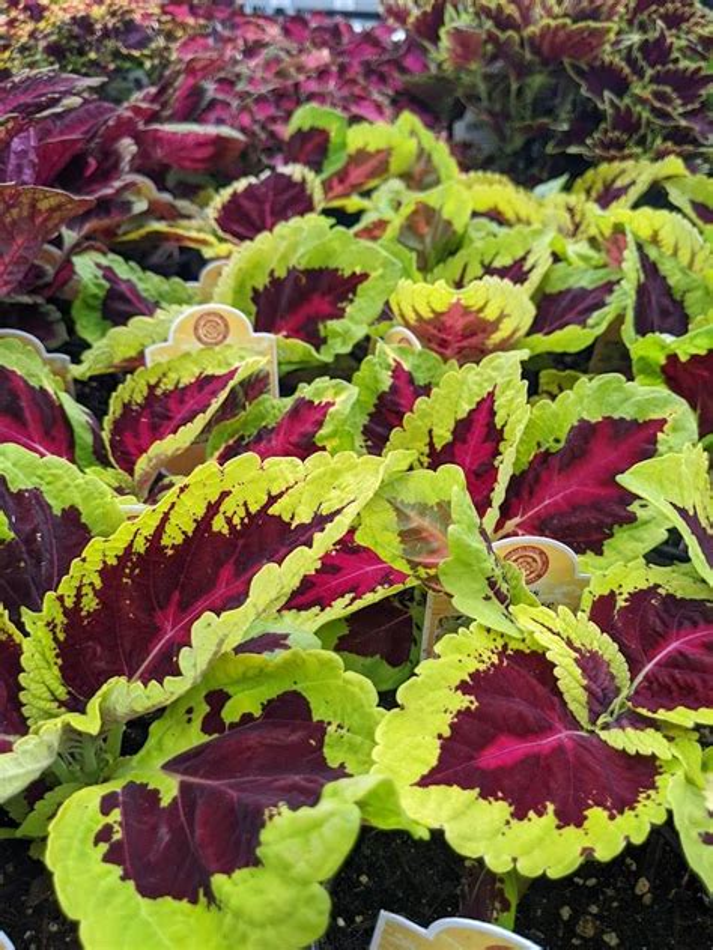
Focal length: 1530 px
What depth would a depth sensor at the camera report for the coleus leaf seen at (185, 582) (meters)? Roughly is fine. Estimated at 0.47 m.
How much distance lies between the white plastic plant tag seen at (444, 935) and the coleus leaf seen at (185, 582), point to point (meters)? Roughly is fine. That's roughly 0.13 m.
